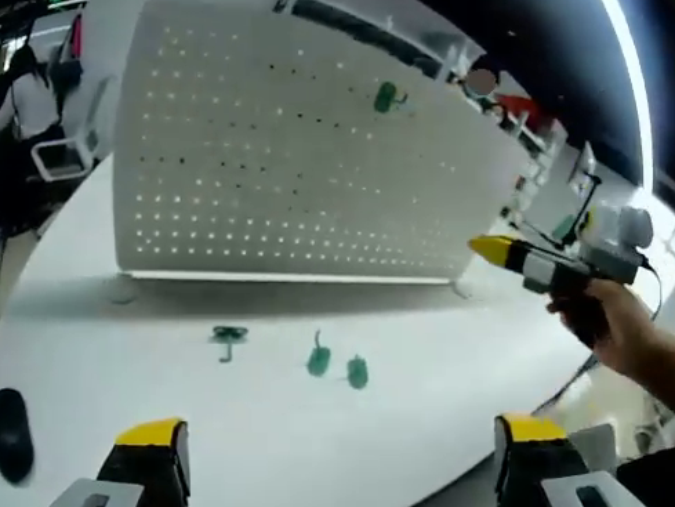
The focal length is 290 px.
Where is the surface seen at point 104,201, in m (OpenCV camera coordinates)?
(-0.503, -0.129, 0.481)

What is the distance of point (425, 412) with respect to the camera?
33.8 centimetres

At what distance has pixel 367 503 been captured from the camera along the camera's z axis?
0.21 metres

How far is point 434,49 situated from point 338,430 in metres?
3.39

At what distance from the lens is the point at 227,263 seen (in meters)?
0.41

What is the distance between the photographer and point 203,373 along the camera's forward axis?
28.4 centimetres

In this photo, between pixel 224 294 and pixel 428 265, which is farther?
pixel 428 265

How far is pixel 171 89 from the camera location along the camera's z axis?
24.7cm

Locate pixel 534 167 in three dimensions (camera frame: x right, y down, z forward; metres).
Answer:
(3.194, -1.488, 3.869)

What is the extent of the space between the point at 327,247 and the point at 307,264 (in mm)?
43

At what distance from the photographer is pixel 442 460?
0.909ft

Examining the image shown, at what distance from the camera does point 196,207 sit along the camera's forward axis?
1.133ft

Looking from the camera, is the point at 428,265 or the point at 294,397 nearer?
the point at 294,397

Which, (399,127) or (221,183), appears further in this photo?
(399,127)

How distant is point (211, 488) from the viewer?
0.18 meters

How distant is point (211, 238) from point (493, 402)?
0.50 meters

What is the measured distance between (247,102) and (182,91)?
0.08 m

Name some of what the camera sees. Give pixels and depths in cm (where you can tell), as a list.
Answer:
- white table [307,457]: 24.3 cm
- desk [72,305]
- black mouse [6,435]
- white pegboard mounting plate [293,140]: 34.5 cm
